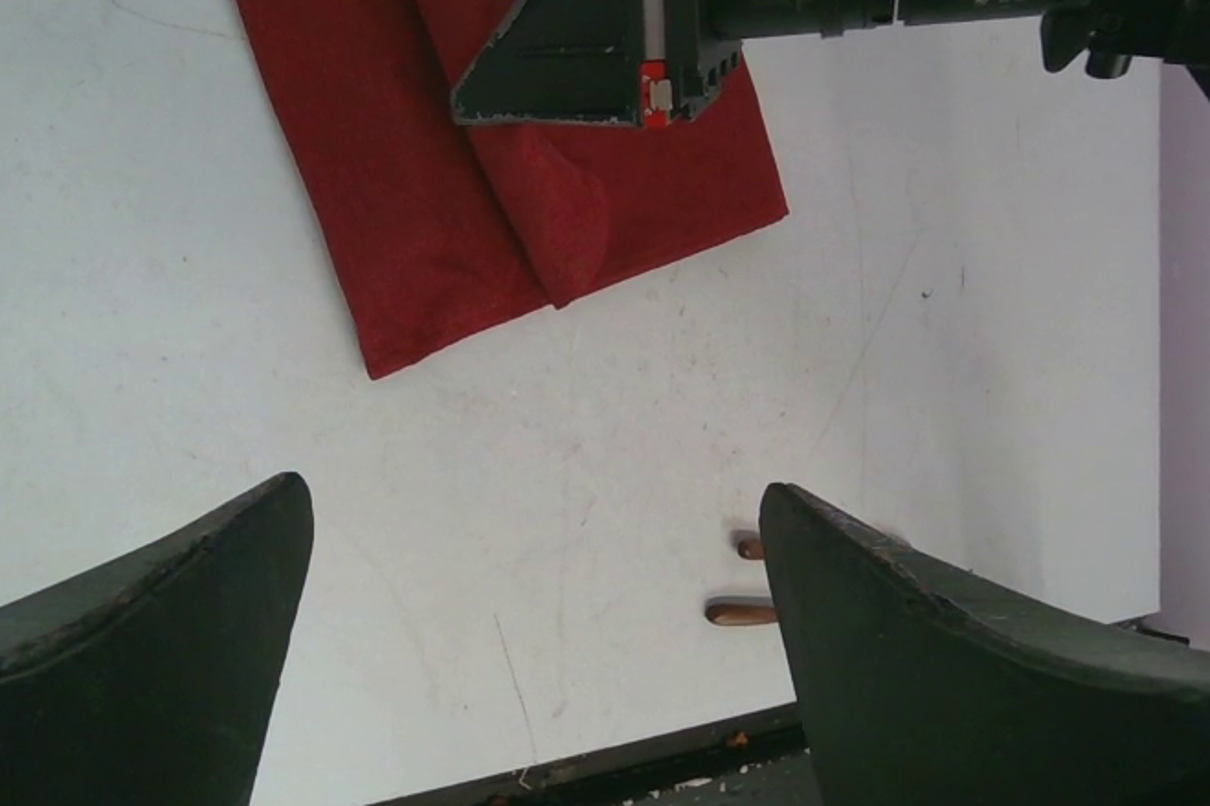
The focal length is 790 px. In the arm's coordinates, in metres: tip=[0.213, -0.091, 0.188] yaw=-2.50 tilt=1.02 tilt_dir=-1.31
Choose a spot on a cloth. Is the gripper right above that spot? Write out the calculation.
Cloth: pixel (487, 223)
Going straight down, the gripper lands at: (288, 462)
Error right in the picture ≈ 0.084 m
Error up in the picture ≈ 0.103 m
Picture right, in the arm's axes = (cos(yaw), sin(yaw)) = (cos(-2.50), sin(-2.50)) = (-0.801, -0.598)
Picture up, in the arm's axes = (-sin(yaw), cos(yaw)) = (0.598, -0.801)
Move = error right × picture right + error up × picture up = 0.084 × (-0.801, -0.598) + 0.103 × (0.598, -0.801) = (-0.006, -0.133) m
New position = tip + move = (0.213, -0.091) + (-0.006, -0.133) = (0.207, -0.224) m
Distance to move = √((-0.006)² + (-0.133)²) = 0.133 m
Lined up (within 0.02 m)? 0.133 ≥ 0.02, so no
